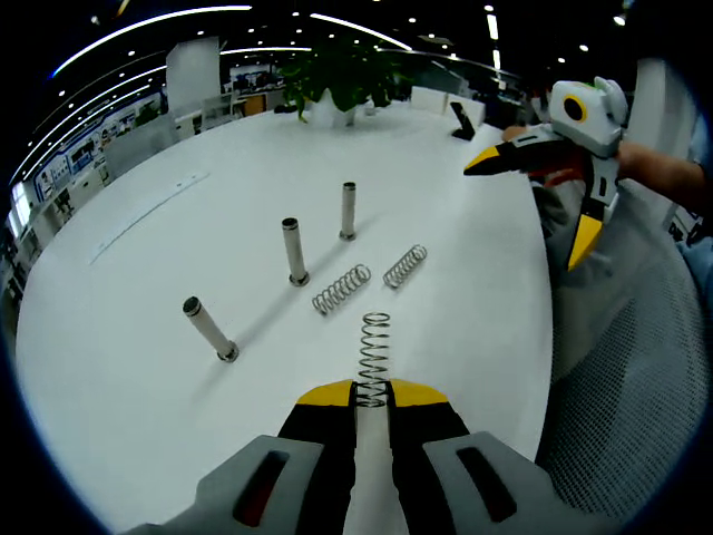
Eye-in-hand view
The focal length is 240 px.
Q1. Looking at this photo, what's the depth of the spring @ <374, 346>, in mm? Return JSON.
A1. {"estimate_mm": 160}

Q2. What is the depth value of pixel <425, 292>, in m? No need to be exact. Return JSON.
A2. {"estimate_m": 0.20}

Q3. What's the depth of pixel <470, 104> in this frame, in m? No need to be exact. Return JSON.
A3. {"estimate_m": 1.04}

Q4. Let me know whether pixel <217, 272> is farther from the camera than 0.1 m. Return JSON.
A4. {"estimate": true}

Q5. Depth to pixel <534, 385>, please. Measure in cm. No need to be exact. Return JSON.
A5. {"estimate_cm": 14}

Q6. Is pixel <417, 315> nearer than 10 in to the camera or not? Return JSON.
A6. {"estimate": true}

